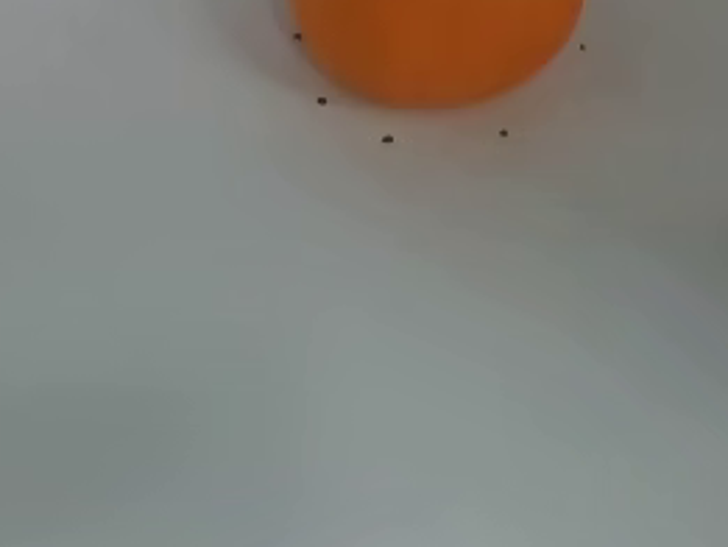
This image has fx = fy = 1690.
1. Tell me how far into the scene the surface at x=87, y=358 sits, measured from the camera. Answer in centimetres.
44.3 cm
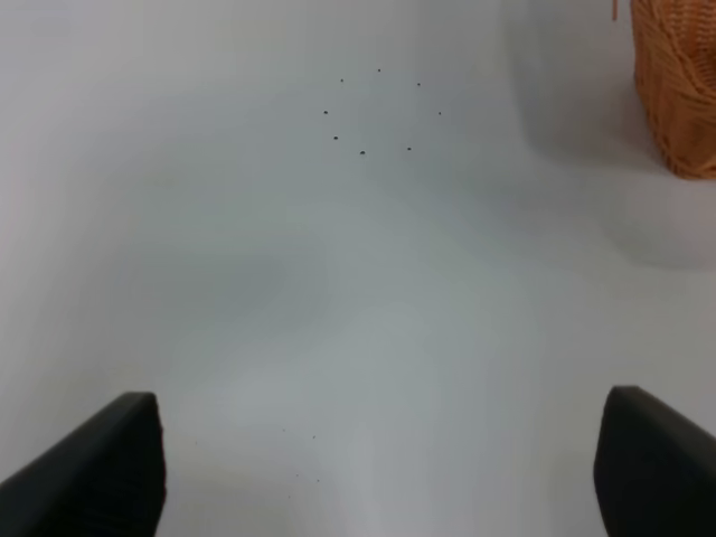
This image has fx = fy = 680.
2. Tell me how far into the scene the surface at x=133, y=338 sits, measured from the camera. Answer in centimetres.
40.7 cm
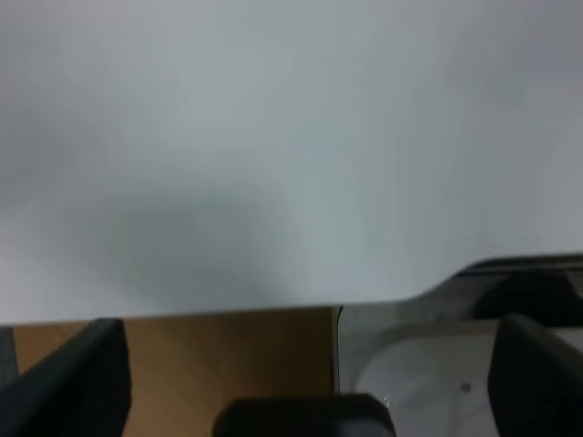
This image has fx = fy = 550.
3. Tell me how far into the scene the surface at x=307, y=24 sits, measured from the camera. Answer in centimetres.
31.4 cm
